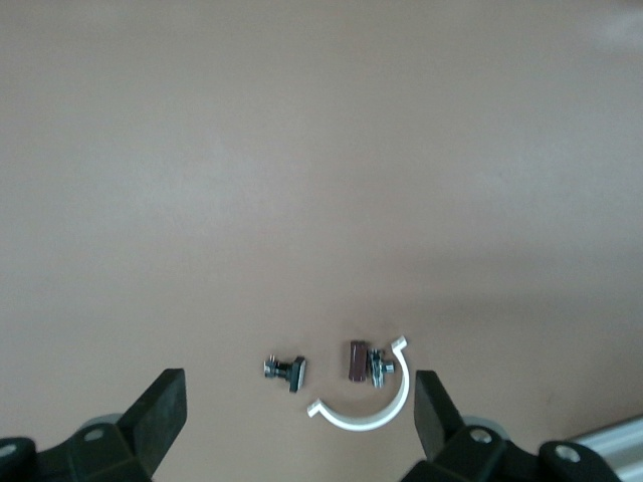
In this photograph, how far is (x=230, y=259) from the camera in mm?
633

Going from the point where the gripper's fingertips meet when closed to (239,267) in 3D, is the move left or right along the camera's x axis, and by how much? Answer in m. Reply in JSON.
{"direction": "left", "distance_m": 0.128}

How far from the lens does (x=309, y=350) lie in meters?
0.64

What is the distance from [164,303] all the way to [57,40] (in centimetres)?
44.9

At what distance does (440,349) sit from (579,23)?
55.8cm

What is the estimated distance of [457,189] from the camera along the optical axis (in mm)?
621

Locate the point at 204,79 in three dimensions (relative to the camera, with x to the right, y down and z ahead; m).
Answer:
(-0.190, -0.262, 0.612)

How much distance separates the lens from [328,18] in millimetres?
604

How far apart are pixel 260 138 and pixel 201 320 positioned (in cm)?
31.3

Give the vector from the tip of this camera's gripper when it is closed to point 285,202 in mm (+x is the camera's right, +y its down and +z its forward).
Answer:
(-52, -131, 461)

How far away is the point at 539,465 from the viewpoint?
0.10 m

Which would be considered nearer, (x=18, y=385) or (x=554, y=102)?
(x=554, y=102)

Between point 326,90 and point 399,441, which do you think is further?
point 399,441

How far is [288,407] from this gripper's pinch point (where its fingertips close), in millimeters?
532

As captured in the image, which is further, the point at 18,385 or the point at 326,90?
the point at 18,385

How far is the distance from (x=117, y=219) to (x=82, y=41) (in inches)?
11.17

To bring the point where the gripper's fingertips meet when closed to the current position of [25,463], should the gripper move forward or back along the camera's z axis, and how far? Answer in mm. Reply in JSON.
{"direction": "back", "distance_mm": 68}

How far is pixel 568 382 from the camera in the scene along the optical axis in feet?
2.11

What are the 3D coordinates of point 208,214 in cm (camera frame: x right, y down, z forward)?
(-18.7, -5.0, 62.8)

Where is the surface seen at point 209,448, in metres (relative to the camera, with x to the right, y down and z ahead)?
(-0.196, 0.346, 0.658)

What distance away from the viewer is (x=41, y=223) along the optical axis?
2.070ft

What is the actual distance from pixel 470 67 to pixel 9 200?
0.77 metres

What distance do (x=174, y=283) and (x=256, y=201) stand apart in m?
0.19

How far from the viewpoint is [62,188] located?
2.055 ft

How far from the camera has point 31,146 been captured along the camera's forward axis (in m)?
0.62
